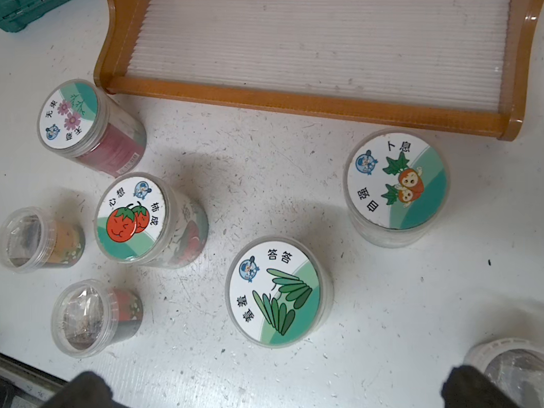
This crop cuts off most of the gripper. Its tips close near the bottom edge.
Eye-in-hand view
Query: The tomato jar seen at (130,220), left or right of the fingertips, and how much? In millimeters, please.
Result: left by 136 millimeters
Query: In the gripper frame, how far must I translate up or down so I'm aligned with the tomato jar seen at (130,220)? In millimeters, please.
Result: down by 80 millimeters
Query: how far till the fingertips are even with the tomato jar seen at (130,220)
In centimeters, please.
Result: 22.3 centimeters
